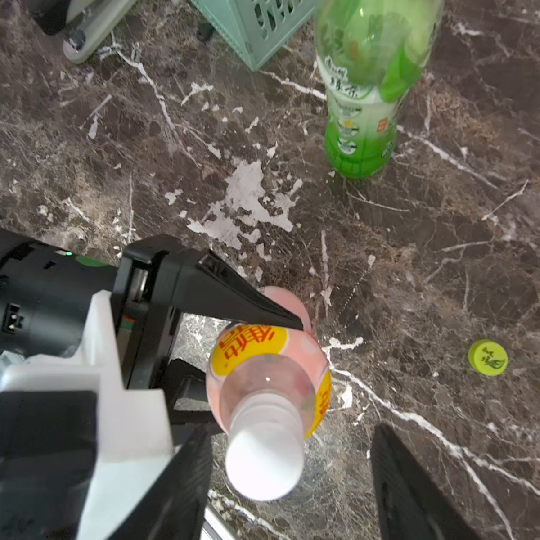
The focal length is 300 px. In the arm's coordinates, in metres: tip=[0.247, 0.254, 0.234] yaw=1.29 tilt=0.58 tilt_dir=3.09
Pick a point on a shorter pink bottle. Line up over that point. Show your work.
Shorter pink bottle: at (267, 370)
Spot straight below the gripper: (302, 411)
Error right in the picture ≈ -0.018 m
Error up in the picture ≈ 0.011 m
Picture right, in the arm's axes = (cos(yaw), sin(yaw)) = (cos(1.29), sin(1.29)) = (0.277, 0.961)
Picture up, in the arm's axes = (-sin(yaw), cos(yaw)) = (-0.961, 0.277)
Move = error right * picture right + error up * picture up = -0.018 * (0.277, 0.961) + 0.011 * (-0.961, 0.277) = (-0.016, -0.014) m
New position = tip + move = (0.247, 0.254) + (-0.016, -0.014) = (0.231, 0.240) m
Length of the move = sqrt((-0.016)^2 + (-0.014)^2) = 0.021 m
Lined up to begin with (within 0.02 m)? 0.021 >= 0.02, so no
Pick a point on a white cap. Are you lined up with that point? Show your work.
White cap: at (264, 462)
Spot straight below the gripper: (302, 411)
Error right in the picture ≈ -0.012 m
Error up in the picture ≈ -0.013 m
Picture right, in the arm's axes = (cos(yaw), sin(yaw)) = (cos(1.29), sin(1.29)) = (0.277, 0.961)
Picture up, in the arm's axes = (-sin(yaw), cos(yaw)) = (-0.961, 0.277)
Move = error right * picture right + error up * picture up = -0.012 * (0.277, 0.961) + (-0.013) * (-0.961, 0.277) = (0.009, -0.015) m
New position = tip + move = (0.247, 0.254) + (0.009, -0.015) = (0.256, 0.239) m
Length of the move = sqrt(0.009^2 + (-0.015)^2) = 0.017 m
Lined up (within 0.02 m)? 0.017 < 0.02, so yes
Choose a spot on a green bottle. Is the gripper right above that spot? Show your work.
Green bottle: at (375, 36)
Spot straight below the gripper: (302, 411)
Error right in the picture ≈ 0.033 m
Error up in the picture ≈ 0.163 m
Picture right, in the arm's axes = (cos(yaw), sin(yaw)) = (cos(1.29), sin(1.29)) = (0.277, 0.961)
Picture up, in the arm's axes = (-sin(yaw), cos(yaw)) = (-0.961, 0.277)
Move = error right * picture right + error up * picture up = 0.033 * (0.277, 0.961) + 0.163 * (-0.961, 0.277) = (-0.148, 0.077) m
New position = tip + move = (0.247, 0.254) + (-0.148, 0.077) = (0.099, 0.331) m
Length of the move = sqrt((-0.148)^2 + 0.077^2) = 0.167 m
Lined up (within 0.02 m)? 0.167 >= 0.02, so no
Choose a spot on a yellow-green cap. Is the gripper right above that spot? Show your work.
Yellow-green cap: at (486, 355)
Spot straight below the gripper: (302, 411)
Error right in the picture ≈ 0.155 m
Error up in the picture ≈ -0.001 m
Picture right, in the arm's axes = (cos(yaw), sin(yaw)) = (cos(1.29), sin(1.29)) = (0.277, 0.961)
Picture up, in the arm's axes = (-sin(yaw), cos(yaw)) = (-0.961, 0.277)
Move = error right * picture right + error up * picture up = 0.155 * (0.277, 0.961) + (-0.001) * (-0.961, 0.277) = (0.044, 0.149) m
New position = tip + move = (0.247, 0.254) + (0.044, 0.149) = (0.291, 0.403) m
Length of the move = sqrt(0.044^2 + 0.149^2) = 0.155 m
Lined up (within 0.02 m)? 0.155 >= 0.02, so no
